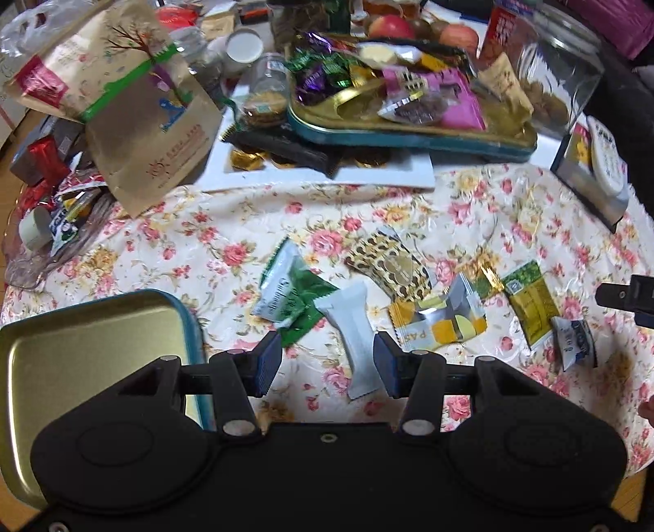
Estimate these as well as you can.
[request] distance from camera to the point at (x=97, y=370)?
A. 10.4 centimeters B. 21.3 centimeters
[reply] B
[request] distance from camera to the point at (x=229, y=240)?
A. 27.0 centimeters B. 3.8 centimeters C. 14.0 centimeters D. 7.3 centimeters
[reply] A
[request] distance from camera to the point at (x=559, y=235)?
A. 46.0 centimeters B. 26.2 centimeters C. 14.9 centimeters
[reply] B
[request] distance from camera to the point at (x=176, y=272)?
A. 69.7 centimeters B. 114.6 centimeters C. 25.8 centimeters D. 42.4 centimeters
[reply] C
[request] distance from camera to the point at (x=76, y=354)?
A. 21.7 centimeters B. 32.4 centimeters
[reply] A
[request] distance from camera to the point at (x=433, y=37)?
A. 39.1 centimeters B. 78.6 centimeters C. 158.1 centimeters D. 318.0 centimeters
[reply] A
